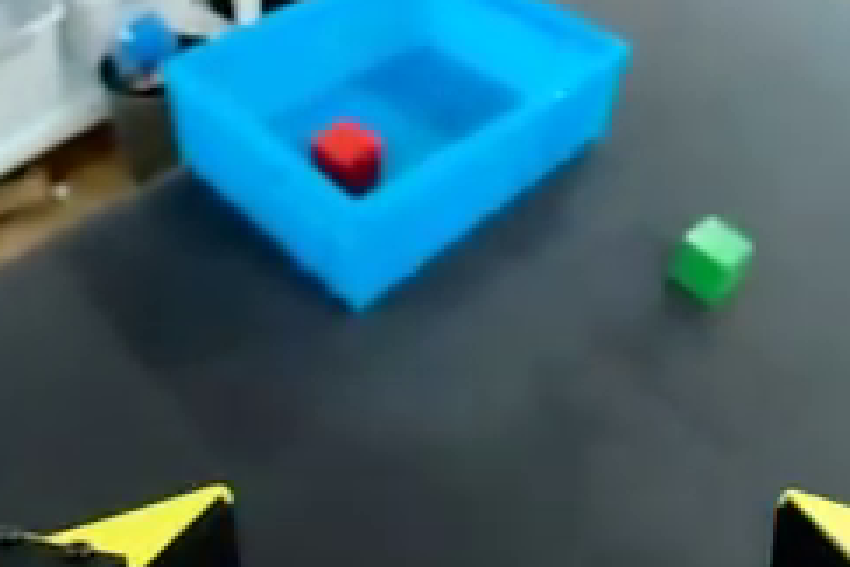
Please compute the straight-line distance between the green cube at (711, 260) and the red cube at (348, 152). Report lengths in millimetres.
204 mm

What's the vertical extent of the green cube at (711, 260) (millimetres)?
27 mm

